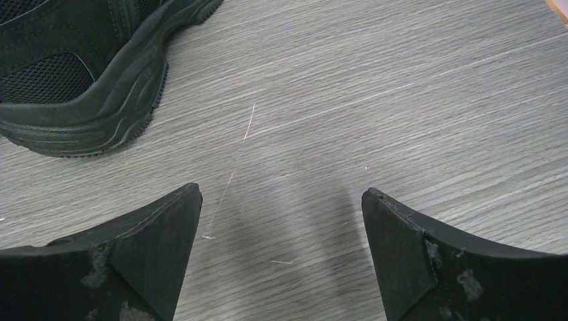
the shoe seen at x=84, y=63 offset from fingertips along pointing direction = 5.8 cm
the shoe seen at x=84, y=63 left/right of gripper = Left
